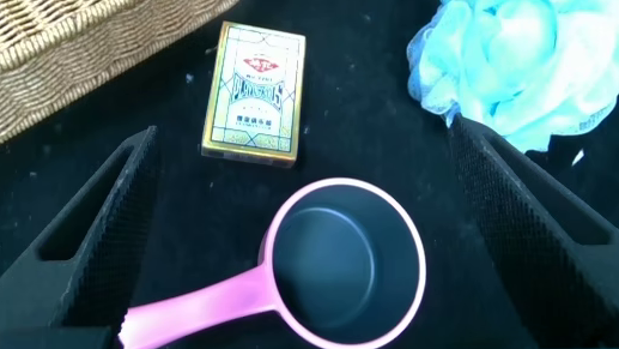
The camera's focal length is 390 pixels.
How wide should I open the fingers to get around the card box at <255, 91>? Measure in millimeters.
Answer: 60 mm
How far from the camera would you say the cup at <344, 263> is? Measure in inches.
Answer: 10 in
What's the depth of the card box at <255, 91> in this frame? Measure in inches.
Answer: 10 in
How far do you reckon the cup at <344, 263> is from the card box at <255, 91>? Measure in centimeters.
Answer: 13 cm
